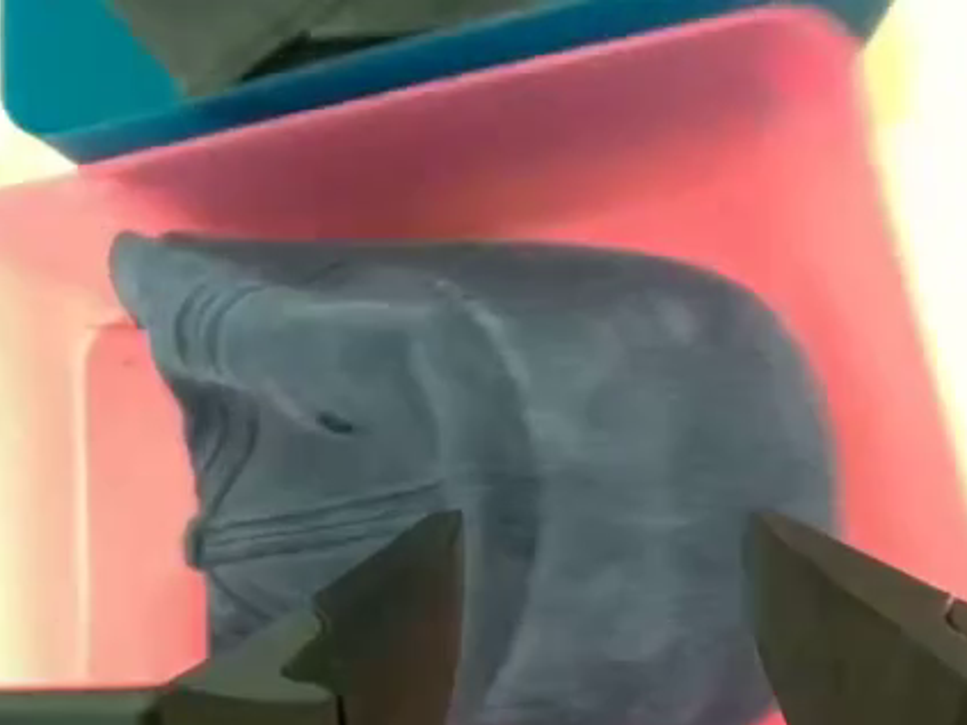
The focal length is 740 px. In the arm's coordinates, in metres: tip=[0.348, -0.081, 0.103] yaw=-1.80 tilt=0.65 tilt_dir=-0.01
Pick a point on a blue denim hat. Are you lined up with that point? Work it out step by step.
Blue denim hat: at (515, 504)
Where the gripper would land if lowered straight down: (631, 578)
Error right in the image: about -0.025 m
Error up in the image: about 0.017 m
Image right, in the arm's axes = (cos(yaw), sin(yaw)) = (cos(-1.80), sin(-1.80)) = (-0.227, -0.974)
Image up, in the arm's axes = (-sin(yaw), cos(yaw)) = (0.974, -0.227)
Move = error right * image right + error up * image up = -0.025 * (-0.227, -0.974) + 0.017 * (0.974, -0.227) = (0.022, 0.020) m
Goal = tip + move = (0.348, -0.081) + (0.022, 0.020) = (0.370, -0.061) m
Distance to move = sqrt(0.022^2 + 0.020^2) = 0.030 m
Lined up (within 0.02 m)? 0.030 >= 0.02, so no
